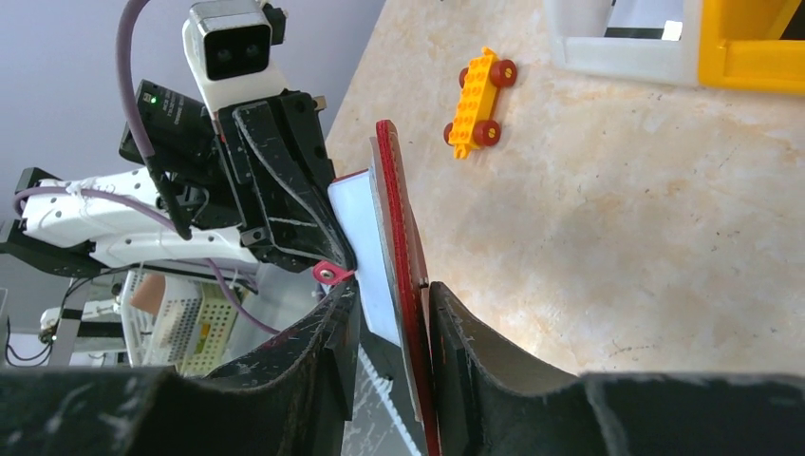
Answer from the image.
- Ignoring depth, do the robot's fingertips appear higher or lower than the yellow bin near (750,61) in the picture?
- Lower.
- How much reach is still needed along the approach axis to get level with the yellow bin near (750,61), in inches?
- 5.6 inches.
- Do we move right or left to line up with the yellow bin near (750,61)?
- Right.
